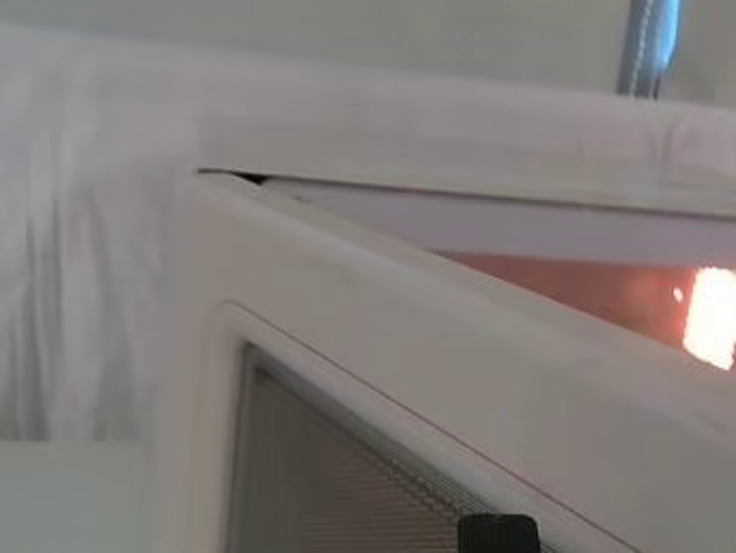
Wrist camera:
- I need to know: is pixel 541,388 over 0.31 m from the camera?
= No
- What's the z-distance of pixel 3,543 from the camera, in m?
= 0.534
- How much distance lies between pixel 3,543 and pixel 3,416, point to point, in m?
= 0.191
